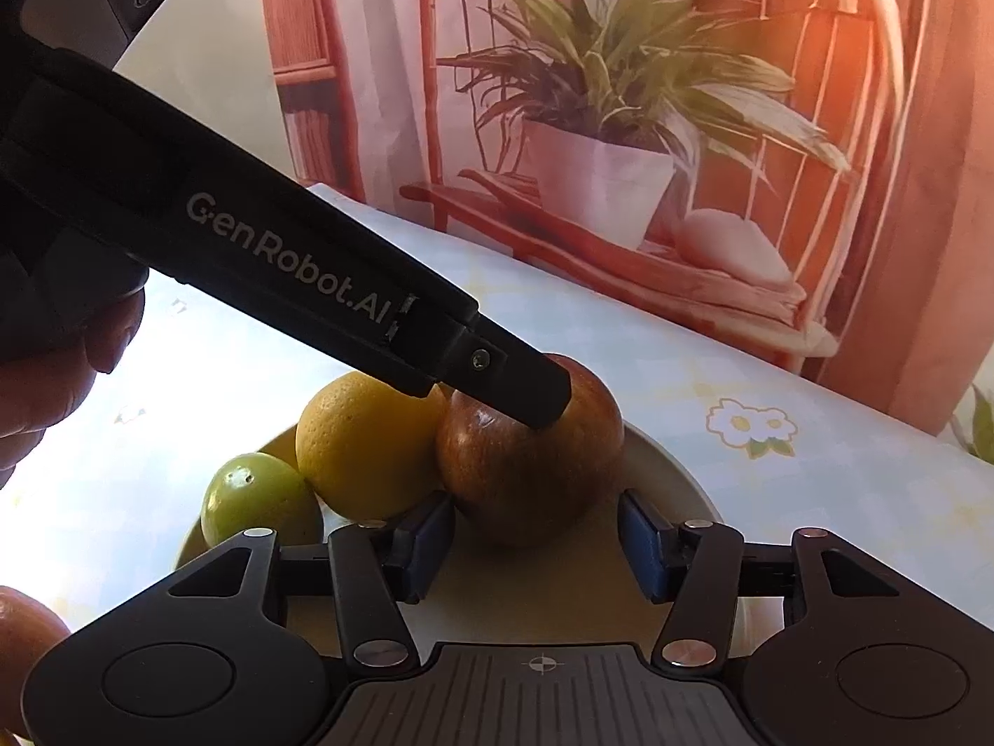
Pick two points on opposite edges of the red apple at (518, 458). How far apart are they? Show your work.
True size ≈ 5.0 cm
Endpoints: (446, 487), (621, 419)
Apparent size = √((621 − 446)² + (487 − 419)²) = 188 px
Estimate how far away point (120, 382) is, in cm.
28.3
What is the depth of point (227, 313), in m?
0.33
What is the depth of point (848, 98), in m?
0.24
